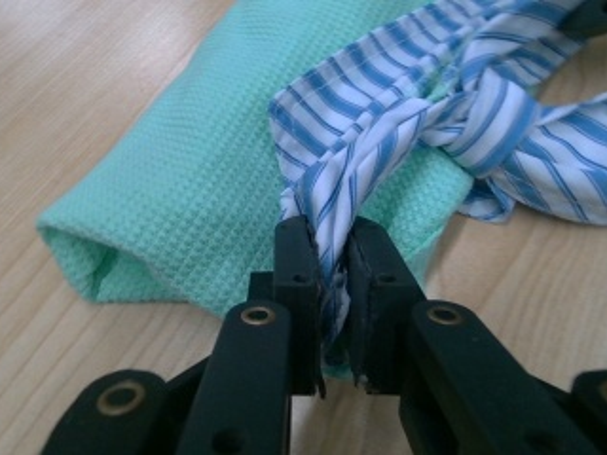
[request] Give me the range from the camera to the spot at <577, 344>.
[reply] 10.4 centimetres from the camera.
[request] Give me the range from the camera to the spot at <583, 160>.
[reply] 9.4 centimetres from the camera.
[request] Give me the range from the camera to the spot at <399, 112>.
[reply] 9.6 centimetres from the camera.
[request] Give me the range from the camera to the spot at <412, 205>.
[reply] 9.9 centimetres from the camera.
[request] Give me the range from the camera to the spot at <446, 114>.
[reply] 9.7 centimetres from the camera.
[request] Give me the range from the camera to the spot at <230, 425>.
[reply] 4.8 centimetres from the camera.
